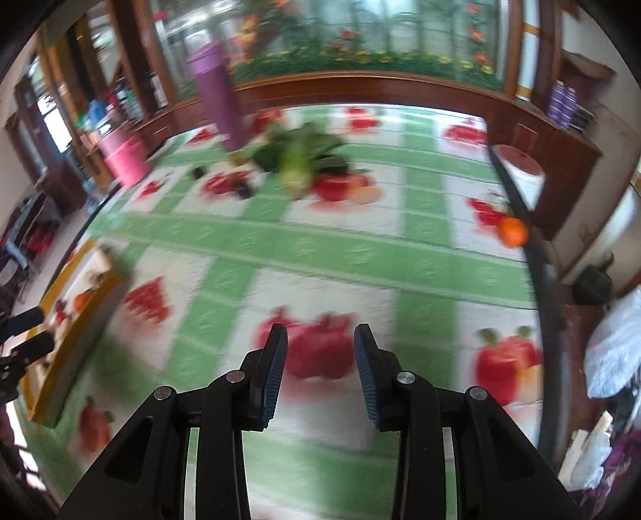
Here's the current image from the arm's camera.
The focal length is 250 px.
Q1. Give the range difference of the small orange fruit at (512, 232) relative to the spot at (441, 405). Roughly is fine.
A1. ~14 cm.

Q2. Give the range difference of the spot at (267, 311) relative to the spot at (323, 468). Roughly is fine.
A2. ~8 cm.

Q3. Give the range difference of the spot at (303, 434) relative to the spot at (367, 364). Roughly is fine.
A3. ~6 cm.

Q4. Give the range difference of the spot at (451, 133) relative to the spot at (507, 241). Roughly is fine.
A4. ~12 cm.

Q5. How far is the small orange fruit at (512, 232) away from the spot at (441, 405)? Roughly is fine.
A5. ~24 cm.

